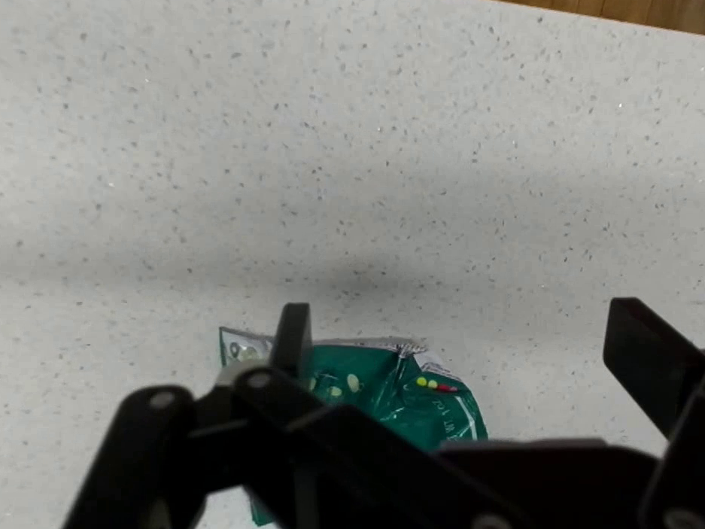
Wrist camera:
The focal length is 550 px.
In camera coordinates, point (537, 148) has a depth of thirty centimetres.
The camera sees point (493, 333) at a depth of thirty-four centimetres.
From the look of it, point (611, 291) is thirty-five centimetres from the camera.
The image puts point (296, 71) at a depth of twenty-six centimetres.
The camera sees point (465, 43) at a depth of twenty-seven centimetres.
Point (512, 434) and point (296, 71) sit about twenty-seven centimetres from each other.
